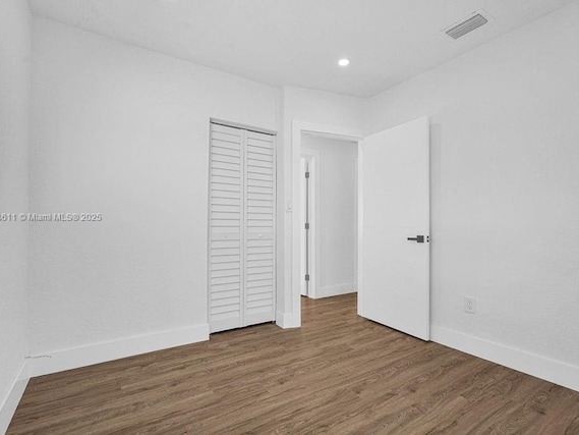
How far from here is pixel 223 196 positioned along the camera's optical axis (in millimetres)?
3051

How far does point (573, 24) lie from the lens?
2.03 metres

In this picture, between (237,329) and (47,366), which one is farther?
(237,329)

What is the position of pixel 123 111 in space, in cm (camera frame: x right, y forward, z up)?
(-132, 250, 85)

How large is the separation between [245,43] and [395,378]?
2758mm

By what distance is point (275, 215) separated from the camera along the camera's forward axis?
337 cm

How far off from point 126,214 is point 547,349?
10.6 ft

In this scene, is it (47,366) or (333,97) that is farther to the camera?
(333,97)

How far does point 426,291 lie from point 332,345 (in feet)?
3.25

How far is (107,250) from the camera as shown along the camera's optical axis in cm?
241

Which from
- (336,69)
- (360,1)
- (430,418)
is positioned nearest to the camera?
(430,418)

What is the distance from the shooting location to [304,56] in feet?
8.82

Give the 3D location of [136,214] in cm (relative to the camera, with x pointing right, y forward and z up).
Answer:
(-124, 254, 3)

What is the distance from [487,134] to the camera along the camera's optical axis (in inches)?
97.5

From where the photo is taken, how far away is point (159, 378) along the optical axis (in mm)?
2137

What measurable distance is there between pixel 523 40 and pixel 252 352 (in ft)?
10.4

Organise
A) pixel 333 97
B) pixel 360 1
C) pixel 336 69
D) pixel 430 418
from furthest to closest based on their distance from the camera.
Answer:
pixel 333 97 → pixel 336 69 → pixel 360 1 → pixel 430 418

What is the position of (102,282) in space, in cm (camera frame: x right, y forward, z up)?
(-143, 238, -49)

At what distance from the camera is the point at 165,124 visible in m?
2.68

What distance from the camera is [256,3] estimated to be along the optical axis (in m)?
2.04

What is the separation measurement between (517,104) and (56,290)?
3.63 meters

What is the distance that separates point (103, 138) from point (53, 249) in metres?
0.89

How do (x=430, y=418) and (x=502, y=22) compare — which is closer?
(x=430, y=418)
